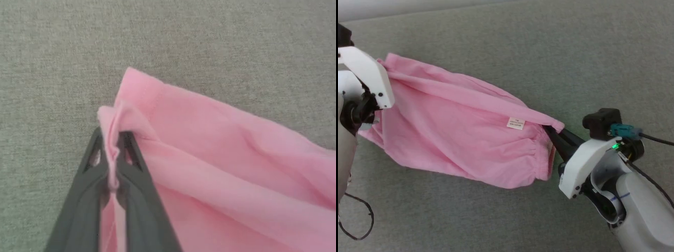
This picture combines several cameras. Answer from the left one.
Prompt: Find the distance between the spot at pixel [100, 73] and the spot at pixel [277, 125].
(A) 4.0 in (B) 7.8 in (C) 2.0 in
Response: (A)

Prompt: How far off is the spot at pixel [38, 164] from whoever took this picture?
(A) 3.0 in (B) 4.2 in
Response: (B)

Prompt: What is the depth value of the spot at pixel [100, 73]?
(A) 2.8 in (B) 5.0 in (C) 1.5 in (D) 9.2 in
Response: (B)

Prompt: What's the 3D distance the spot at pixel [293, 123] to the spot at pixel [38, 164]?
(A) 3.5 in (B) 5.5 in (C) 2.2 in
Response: (B)

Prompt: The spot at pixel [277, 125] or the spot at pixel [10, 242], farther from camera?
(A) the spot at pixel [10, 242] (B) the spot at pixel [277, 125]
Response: (B)

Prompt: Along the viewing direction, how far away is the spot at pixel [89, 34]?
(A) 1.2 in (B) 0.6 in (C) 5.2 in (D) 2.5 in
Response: (C)

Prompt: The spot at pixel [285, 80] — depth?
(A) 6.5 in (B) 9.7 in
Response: (A)

